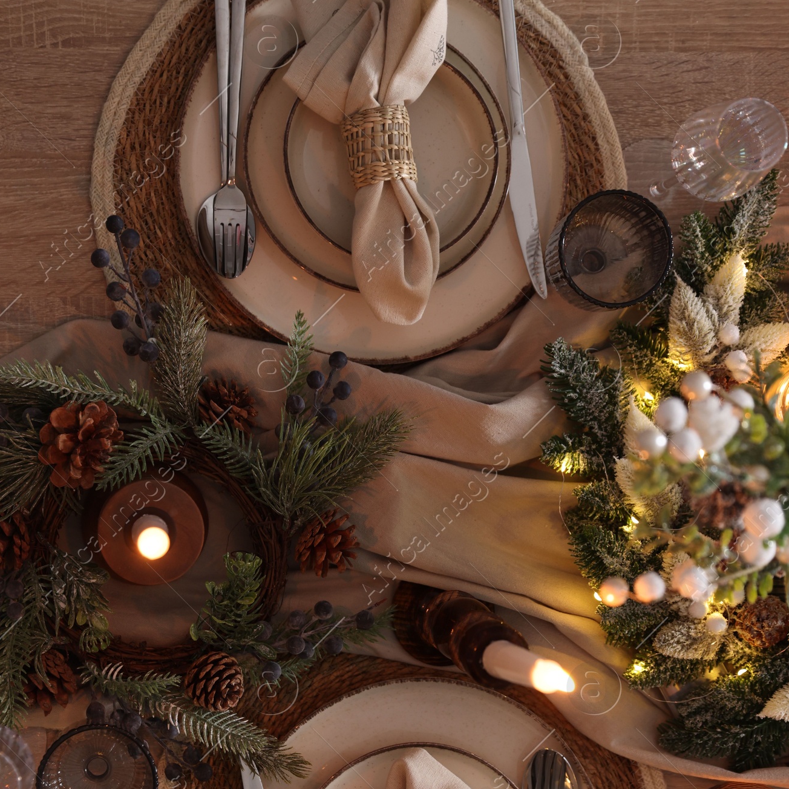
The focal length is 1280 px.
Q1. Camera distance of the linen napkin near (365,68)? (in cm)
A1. 86.7 cm.

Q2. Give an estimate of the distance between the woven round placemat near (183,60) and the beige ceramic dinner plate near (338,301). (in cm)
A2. 20.0 cm.

